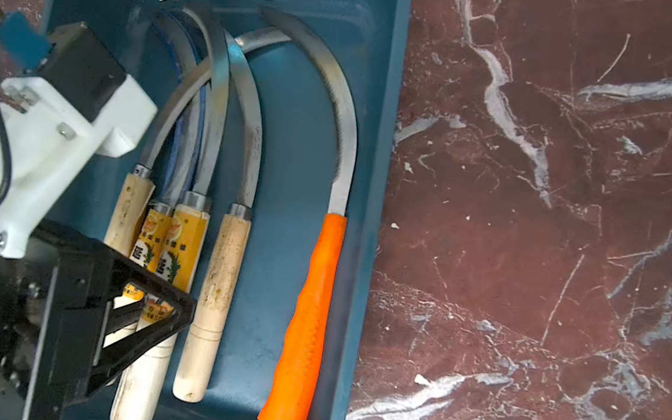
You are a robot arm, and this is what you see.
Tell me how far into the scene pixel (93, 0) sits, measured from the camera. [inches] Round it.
12 in.
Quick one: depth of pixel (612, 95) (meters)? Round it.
0.29 m.
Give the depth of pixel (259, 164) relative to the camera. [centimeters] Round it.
30 cm.
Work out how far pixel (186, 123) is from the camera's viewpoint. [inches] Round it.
12 in.
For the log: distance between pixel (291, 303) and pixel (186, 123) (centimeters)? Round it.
15 cm.
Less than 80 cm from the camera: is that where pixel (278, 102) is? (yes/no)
Yes.
